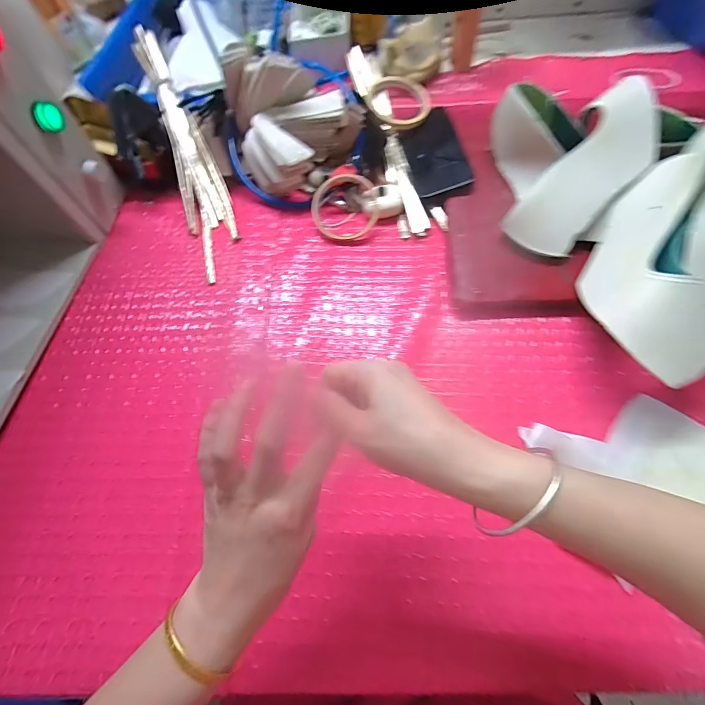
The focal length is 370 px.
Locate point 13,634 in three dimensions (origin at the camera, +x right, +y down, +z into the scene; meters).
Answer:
(-0.288, 0.240, 0.311)

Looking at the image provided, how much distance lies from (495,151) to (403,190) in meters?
0.131

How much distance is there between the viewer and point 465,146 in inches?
19.87

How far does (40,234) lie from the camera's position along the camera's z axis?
2.118ft

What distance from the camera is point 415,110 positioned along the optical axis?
0.540 m

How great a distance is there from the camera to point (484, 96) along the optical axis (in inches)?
21.07

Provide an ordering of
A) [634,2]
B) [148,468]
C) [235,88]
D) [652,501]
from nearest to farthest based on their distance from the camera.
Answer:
[652,501] → [148,468] → [235,88] → [634,2]

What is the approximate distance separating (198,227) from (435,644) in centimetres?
53.4

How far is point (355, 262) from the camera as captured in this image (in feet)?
1.537

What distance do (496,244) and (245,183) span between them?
34.5 centimetres

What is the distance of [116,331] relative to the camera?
1.447 ft

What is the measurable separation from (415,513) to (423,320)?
0.672 feet

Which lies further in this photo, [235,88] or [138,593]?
[235,88]

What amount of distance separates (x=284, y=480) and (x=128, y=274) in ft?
1.350

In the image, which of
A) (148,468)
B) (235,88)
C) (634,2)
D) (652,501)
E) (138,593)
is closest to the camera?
(652,501)

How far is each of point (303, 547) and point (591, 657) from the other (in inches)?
9.89

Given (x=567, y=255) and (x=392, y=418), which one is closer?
(x=392, y=418)

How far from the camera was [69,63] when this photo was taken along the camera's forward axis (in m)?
0.595

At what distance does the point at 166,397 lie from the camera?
39.8cm

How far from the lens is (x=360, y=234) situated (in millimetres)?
481

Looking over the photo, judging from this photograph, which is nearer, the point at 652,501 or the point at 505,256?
the point at 652,501

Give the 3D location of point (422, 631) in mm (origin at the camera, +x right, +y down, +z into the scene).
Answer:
(56, 225, 295)

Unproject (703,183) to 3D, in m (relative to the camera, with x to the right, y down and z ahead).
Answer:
(0.332, -0.160, 0.345)
